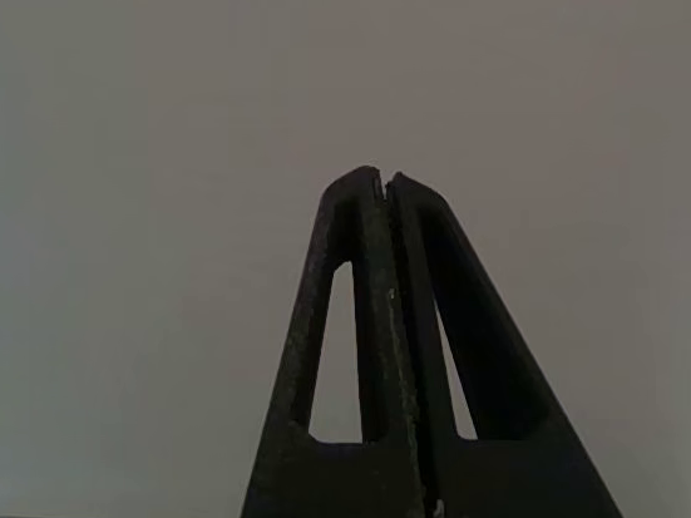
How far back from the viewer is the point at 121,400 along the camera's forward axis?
72.6cm

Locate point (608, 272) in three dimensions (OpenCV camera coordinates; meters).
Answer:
(0.187, 0.010, 0.599)

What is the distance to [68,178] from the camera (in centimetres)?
55.5

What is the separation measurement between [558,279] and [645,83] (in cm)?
16.6

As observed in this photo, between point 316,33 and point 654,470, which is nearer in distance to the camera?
point 316,33

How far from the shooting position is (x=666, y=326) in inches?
25.01

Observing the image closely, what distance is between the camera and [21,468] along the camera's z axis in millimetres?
811

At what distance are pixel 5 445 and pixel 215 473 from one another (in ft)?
0.67

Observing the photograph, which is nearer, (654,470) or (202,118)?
(202,118)

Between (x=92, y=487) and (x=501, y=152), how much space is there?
0.56 m

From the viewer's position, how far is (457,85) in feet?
1.63

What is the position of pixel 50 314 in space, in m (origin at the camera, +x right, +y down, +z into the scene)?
(-0.238, 0.045, 0.652)

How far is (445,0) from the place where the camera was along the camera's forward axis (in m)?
0.46

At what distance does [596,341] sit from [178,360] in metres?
0.34

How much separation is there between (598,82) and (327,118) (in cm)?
16.5

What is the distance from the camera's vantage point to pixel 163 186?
558mm

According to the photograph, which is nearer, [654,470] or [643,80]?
[643,80]

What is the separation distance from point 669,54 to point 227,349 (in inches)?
15.48

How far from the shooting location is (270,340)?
0.66 meters

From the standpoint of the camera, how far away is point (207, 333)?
0.66 m

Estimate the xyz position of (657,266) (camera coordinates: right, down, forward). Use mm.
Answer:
(220, 5, 593)
